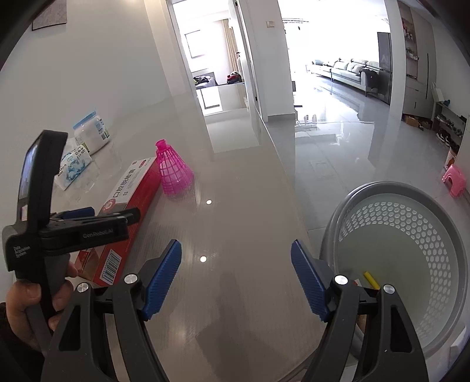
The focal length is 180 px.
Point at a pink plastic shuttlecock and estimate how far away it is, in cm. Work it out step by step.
Position in the image: (176, 175)
Endpoints: (171, 146), (180, 193)
Apparent size = √((180 − 171)² + (193 − 146)²) = 48 px
Actual size ≈ 6.2 cm
Depth = focal length × actual size ÷ apparent size = 180 × 6.2 ÷ 48 = 23.2 cm
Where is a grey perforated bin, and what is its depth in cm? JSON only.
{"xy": [387, 230], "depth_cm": 23.8}
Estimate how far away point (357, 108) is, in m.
2.296
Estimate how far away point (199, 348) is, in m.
0.106
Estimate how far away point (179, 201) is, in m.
0.233
